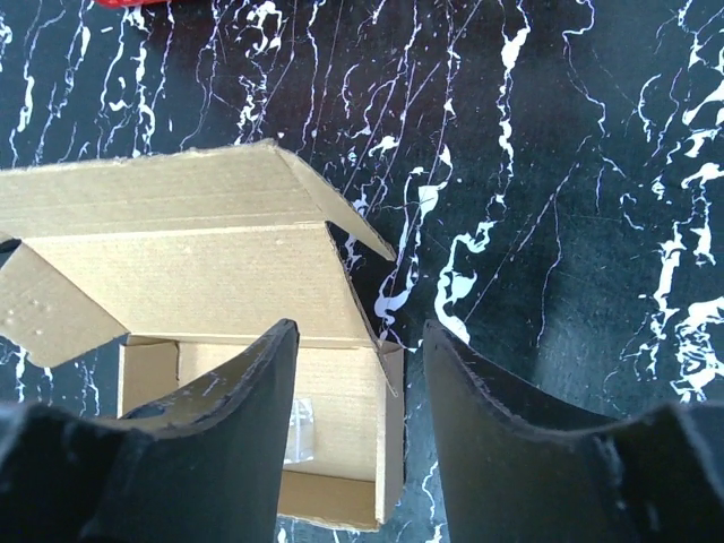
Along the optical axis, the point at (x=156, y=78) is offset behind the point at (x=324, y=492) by 8.5 centimeters.
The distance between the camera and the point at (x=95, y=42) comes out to 38.9 centimeters.
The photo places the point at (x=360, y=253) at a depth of 30.3 centimeters.
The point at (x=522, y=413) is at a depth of 7.3 centimeters.
